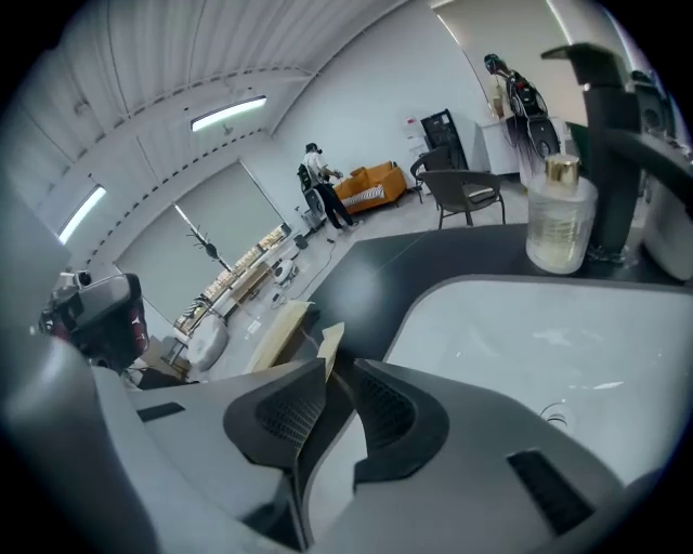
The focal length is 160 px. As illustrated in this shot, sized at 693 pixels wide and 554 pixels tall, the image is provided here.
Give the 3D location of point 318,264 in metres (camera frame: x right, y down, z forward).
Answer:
(-0.375, -0.206, 2.423)

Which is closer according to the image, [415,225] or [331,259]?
[415,225]

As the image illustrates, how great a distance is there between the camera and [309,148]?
2098mm

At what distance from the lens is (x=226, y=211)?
116.03 inches

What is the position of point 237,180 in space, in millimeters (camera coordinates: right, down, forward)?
(-2358, -2184, 2943)

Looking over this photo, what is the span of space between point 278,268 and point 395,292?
8.598 feet

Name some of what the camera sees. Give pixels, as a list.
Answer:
- soap bottle (558, 216)
- faucet (606, 141)

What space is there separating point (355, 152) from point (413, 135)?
116.0 cm

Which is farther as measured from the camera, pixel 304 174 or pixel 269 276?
pixel 269 276

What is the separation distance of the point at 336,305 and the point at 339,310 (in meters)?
0.014

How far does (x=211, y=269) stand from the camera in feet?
9.464

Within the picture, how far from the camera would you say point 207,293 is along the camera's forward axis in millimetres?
2851

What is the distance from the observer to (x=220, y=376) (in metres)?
1.657

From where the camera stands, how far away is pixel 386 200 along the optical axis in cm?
244.2

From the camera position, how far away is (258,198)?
3.306 metres

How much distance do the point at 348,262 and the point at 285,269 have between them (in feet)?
7.635

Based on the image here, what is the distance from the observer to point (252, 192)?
3203 mm

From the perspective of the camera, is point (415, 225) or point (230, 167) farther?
point (230, 167)
